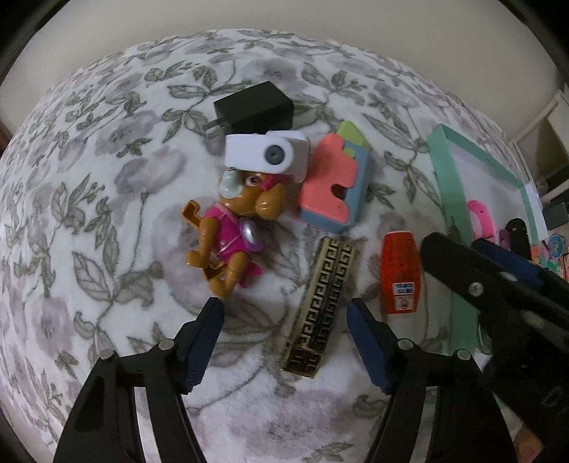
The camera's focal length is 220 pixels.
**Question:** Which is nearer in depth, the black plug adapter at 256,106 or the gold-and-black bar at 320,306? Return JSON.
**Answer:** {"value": "gold-and-black bar"}

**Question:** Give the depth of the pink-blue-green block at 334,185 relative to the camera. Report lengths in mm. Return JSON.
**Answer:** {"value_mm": 133}

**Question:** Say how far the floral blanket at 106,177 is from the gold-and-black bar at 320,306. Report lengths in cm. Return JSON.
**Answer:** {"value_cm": 19.6}

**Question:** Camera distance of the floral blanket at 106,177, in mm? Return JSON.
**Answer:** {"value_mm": 136}

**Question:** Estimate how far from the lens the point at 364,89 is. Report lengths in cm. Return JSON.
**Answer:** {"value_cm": 19.8}

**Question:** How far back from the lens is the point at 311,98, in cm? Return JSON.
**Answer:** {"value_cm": 18.1}

